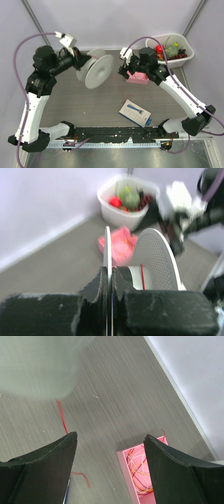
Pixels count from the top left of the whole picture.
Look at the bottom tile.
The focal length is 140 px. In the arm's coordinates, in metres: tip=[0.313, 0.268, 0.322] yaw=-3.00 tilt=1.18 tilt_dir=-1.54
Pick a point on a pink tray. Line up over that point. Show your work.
Pink tray: pixel (124, 463)
Where the gripper would land: (86, 452)
Gap right in the image ≈ 0.106 m
Gap up in the image ≈ -0.032 m
Image right, in the arm's axes = (cos(yaw), sin(yaw)) = (cos(-3.00), sin(-3.00)) = (-0.990, -0.141)
Image up, in the arm's axes = (-sin(yaw), cos(yaw)) = (0.141, -0.990)
Move = gap right * image right + gap up * image up = 0.106 * (-0.990, -0.141) + (-0.032) * (0.141, -0.990) = (-0.109, 0.017) m
Target = tip + move = (0.313, 0.268) + (-0.109, 0.017) = (0.204, 0.285) m
Distance to move = sqrt((-0.109)^2 + 0.017^2) = 0.110 m
Lined up before the move (within 0.02 m)? 0.110 >= 0.02, so no
